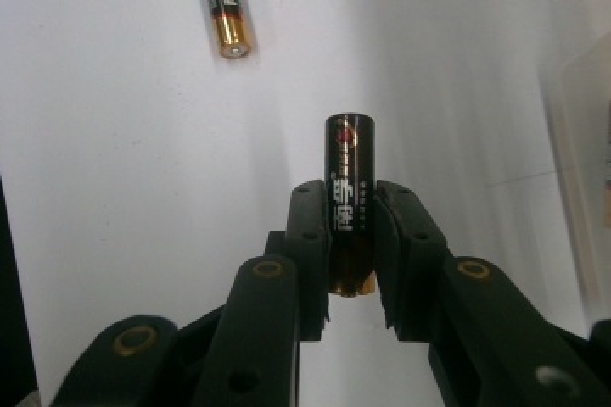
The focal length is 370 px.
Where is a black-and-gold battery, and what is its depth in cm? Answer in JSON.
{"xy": [235, 21], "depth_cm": 15.3}
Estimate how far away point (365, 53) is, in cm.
16.6
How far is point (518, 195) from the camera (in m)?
0.165
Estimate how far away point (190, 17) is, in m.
0.165
